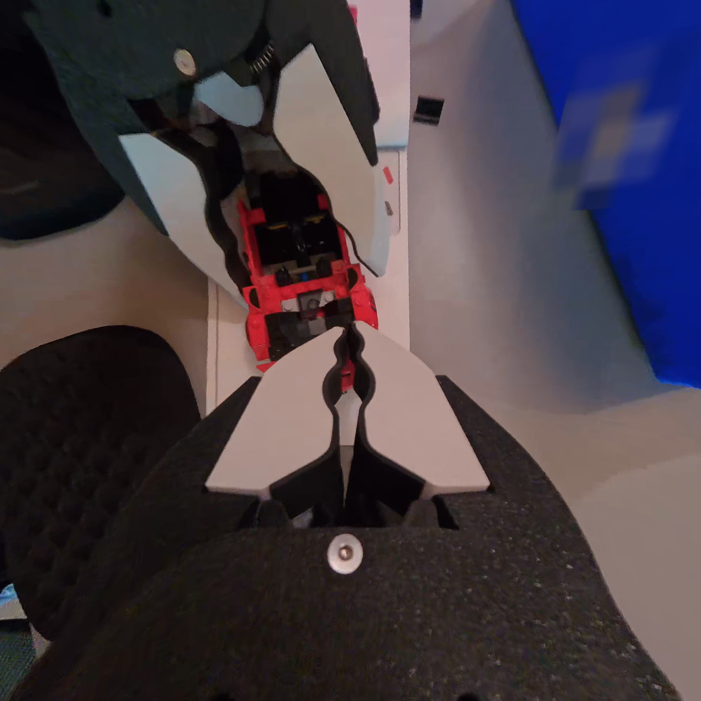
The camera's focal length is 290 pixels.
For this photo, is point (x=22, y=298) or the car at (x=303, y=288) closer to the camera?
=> The car at (x=303, y=288)
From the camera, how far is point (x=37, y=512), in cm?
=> About 17.1 centimetres
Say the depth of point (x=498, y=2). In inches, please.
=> About 7.3 inches
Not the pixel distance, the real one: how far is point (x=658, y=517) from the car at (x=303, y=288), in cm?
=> About 24.0 centimetres
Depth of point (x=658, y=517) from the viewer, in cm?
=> About 16.7 centimetres
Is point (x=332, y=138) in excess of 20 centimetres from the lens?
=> No
